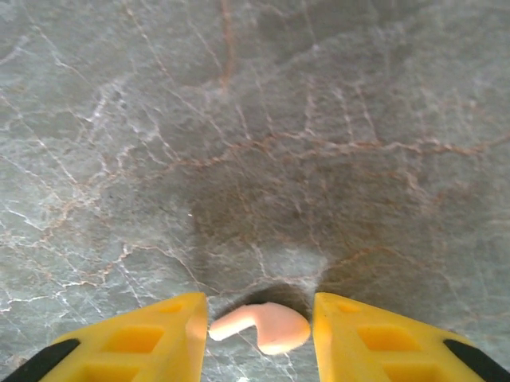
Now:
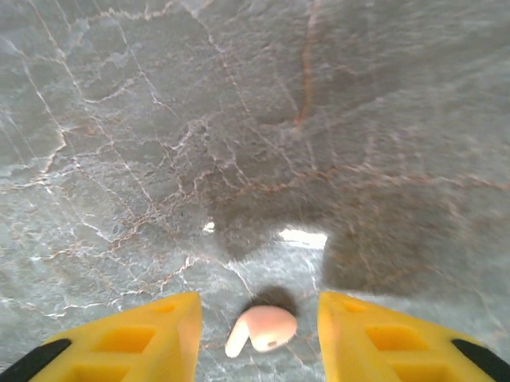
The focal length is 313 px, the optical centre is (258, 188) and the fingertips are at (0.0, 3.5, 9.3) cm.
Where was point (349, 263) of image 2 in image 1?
[299, 247]
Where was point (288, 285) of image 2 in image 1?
[235, 272]
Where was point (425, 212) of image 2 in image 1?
[379, 185]
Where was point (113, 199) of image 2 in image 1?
[35, 182]
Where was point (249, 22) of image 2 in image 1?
out of view
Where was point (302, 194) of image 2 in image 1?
[238, 169]
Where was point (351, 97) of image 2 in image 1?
[282, 46]
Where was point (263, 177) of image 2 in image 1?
[192, 150]
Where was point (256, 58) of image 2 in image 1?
[165, 1]
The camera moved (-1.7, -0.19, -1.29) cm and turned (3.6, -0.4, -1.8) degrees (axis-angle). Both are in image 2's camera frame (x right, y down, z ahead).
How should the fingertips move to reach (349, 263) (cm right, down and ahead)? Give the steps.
Same point in image 1: (299, 247)
Lens distortion: small
Corrected for the turn = (299, 247) rotated by (-3.6, 0.4, 1.8) degrees = (300, 269)
Disparity in x = 300 − 349 = -49 px
Pixels from centre = 300 − 258 = 42 px
Depth = (focal length × move right − pixels from centre × move ahead) ÷ disparity = (313 × (-1.7) − 42 × (-1.29)) ÷ (-49) = (-532.1 − (-54.18)) ÷ (-49) = -477.92 ÷ (-49) = 9.8 cm
Right of the camera = (x − centre x) × depth ÷ focal length = (349 − 258) × 9.8 ÷ 313 = 2.8 cm
Down from the camera = (y − centre y) × depth ÷ focal length = (263 − 188) × 9.8 ÷ 313 = 2.3 cm
From the fingertips = (right, down, depth) − fingertips = (2.8, 2.3, 9.8) − (0.0, 3.5, 9.3) = (2.8, -1.2, 0.5) cm
Would closing now pinch that exact spot? maybe
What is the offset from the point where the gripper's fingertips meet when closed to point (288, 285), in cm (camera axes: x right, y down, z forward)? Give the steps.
Same point in image 1: (235, 272)
Lens distortion: small
Corrected for the turn = (235, 272) rotated by (-3.6, 0.4, 1.8) degrees = (234, 293)
Disparity in x = 234 − 288 = -54 px
Pixels from centre = 234 − 258 = -24 px
Depth = (focal length × move right − pixels from centre × move ahead) ÷ disparity = (313 × (-1.7) − (-24) × (-1.29)) ÷ (-54) = (-532.1 − 30.96) ÷ (-54) = -563.06 ÷ (-54) = 10.4 cm
Right of the camera = (x − centre x) × depth ÷ focal length = (288 − 258) × 10.4 ÷ 313 = 1.0 cm
Down from the camera = (y − centre y) × depth ÷ focal length = (285 − 188) × 10.4 ÷ 313 = 3.2 cm
From the fingertips = (right, down, depth) − fingertips = (1.0, 3.2, 10.4) − (0.0, 3.5, 9.3) = (1.0, -0.3, 1.1) cm
Would closing now pinch that exact spot? maybe
